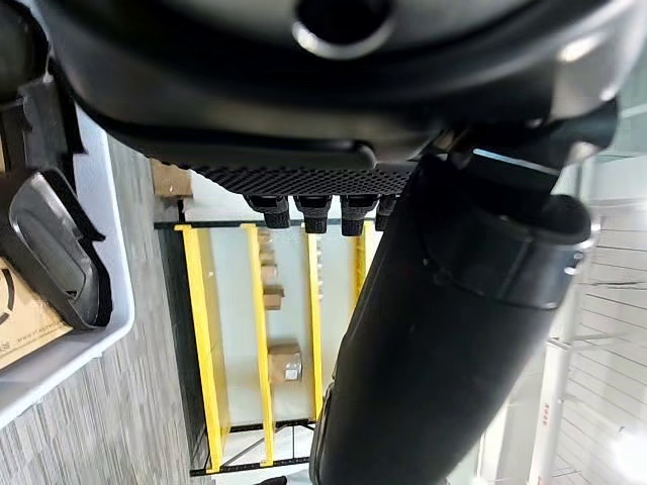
Of the point at x=375, y=445 and the point at x=421, y=132, the more distant from the viewpoint is the point at x=375, y=445.
The distance from the camera to the point at x=349, y=230 is 17cm.
In camera coordinates, the point at x=491, y=336 has a depth of 6cm.
The z-distance from the camera to the point at x=347, y=133 is 6cm.
The camera sees the point at x=422, y=301 at a depth of 7cm.
The real-world distance between the point at x=347, y=133 and the point at x=491, y=336 is approximately 5cm.
Measured from the camera, the point at x=456, y=142 is 6cm away.
The straight-line distance between the point at x=349, y=230 and the point at x=375, y=445 is 12cm.
